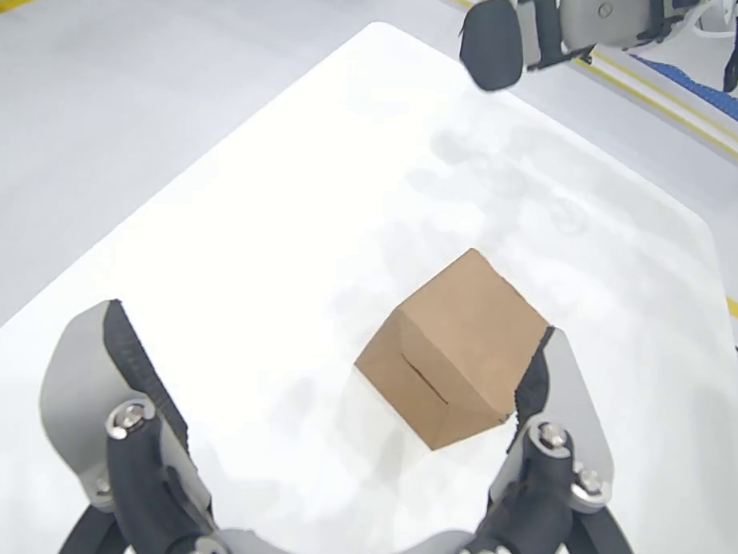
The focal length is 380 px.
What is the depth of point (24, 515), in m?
0.177
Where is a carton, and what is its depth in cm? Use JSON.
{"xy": [455, 360], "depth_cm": 20.1}
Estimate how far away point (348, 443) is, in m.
0.244
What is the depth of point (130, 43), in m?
1.355
